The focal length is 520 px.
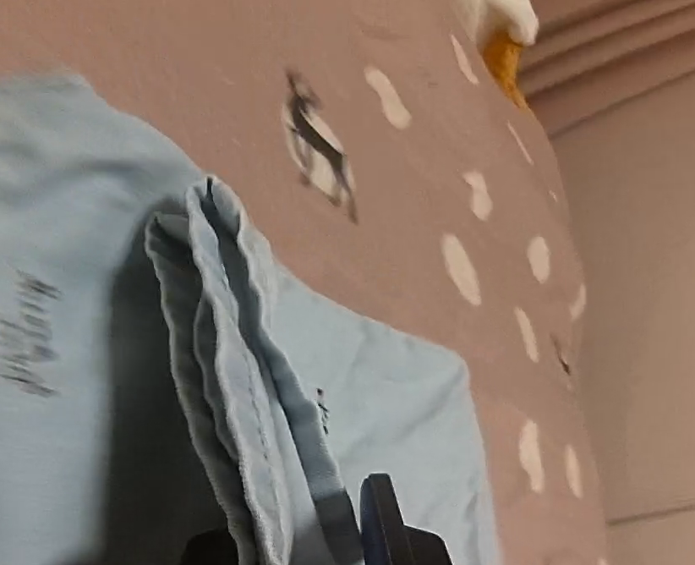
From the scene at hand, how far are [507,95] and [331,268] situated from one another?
648 mm

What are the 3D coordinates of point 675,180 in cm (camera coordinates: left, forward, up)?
(-94.3, 128.1, 32.6)

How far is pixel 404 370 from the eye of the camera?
0.795ft

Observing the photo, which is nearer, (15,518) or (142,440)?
(15,518)

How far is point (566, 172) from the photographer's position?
1.526 m

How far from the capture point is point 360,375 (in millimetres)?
217

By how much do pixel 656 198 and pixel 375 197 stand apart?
1.298m

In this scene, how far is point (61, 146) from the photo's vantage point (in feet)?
0.396

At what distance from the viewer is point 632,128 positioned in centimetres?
142.6

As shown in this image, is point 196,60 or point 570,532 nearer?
point 196,60

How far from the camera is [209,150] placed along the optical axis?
0.713 feet

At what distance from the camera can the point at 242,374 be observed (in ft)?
0.358

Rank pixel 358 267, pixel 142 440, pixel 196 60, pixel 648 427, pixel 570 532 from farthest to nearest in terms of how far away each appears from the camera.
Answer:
pixel 648 427 > pixel 570 532 > pixel 358 267 > pixel 196 60 > pixel 142 440

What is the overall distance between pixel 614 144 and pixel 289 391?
164.5 centimetres

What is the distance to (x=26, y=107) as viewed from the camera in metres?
0.113

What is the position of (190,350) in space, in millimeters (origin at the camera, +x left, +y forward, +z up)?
(36, 114, -15)

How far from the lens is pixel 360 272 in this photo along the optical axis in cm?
29.4

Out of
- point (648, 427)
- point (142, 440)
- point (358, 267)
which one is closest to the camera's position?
point (142, 440)

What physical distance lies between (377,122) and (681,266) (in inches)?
45.03

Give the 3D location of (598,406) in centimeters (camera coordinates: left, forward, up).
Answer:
(-62.8, 116.6, -28.8)

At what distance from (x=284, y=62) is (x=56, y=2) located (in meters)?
0.176

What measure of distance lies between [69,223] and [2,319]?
3.3 cm

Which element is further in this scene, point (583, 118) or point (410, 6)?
point (583, 118)
